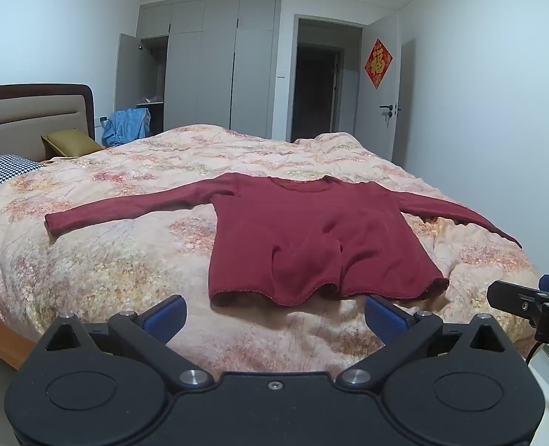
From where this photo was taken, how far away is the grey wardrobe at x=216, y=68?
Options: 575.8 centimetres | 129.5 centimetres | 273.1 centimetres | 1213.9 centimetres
273.1 centimetres
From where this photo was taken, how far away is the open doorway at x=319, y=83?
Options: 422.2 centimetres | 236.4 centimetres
422.2 centimetres
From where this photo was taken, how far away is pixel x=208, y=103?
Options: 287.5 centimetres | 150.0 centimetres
287.5 centimetres
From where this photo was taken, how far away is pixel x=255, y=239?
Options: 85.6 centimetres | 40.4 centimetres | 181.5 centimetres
40.4 centimetres
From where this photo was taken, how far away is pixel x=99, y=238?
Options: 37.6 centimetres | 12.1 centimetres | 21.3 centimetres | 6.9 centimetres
37.6 centimetres
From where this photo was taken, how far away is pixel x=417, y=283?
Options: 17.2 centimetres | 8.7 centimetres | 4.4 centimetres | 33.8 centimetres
33.8 centimetres
